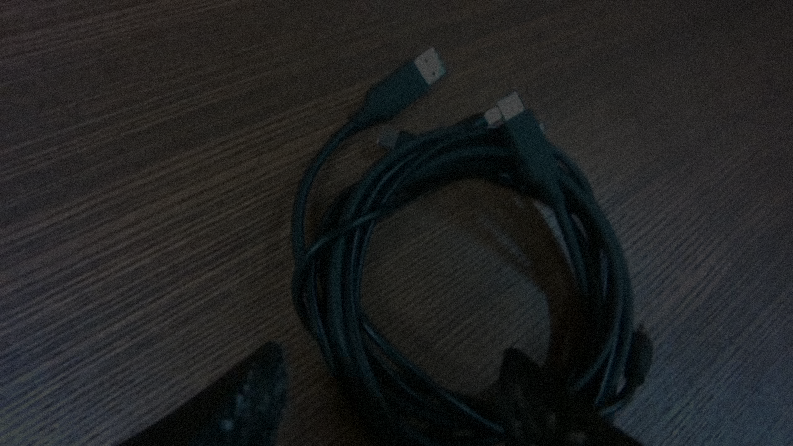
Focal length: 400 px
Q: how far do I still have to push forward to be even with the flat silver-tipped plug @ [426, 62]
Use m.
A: 0.112 m
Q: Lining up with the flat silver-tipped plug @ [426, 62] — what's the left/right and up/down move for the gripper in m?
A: right 0.013 m and up 0.059 m
